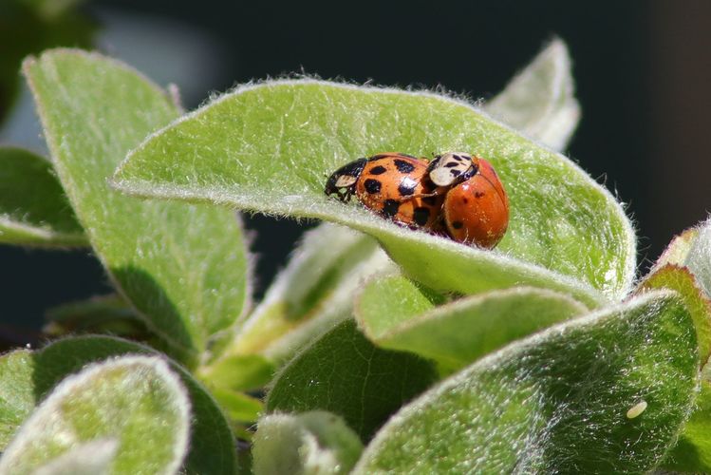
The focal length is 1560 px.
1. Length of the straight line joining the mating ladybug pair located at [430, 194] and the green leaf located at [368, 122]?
0.012 m.
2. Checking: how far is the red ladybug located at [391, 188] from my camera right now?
0.093 m.
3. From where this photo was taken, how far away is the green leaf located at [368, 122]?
0.082 m.
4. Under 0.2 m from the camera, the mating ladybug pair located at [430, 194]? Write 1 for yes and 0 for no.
1
